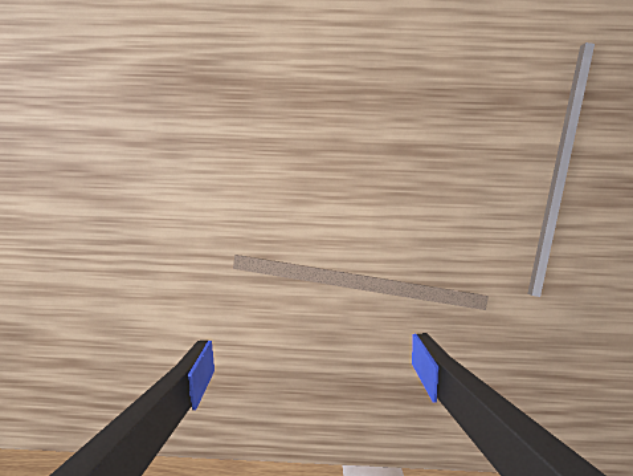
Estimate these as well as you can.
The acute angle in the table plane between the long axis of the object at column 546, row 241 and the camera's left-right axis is 80 degrees.
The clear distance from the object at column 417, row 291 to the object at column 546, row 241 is 4 centimetres.
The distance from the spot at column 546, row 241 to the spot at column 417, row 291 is 13 centimetres.
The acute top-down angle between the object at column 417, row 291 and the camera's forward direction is 79 degrees.
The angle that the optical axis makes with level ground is 86 degrees.
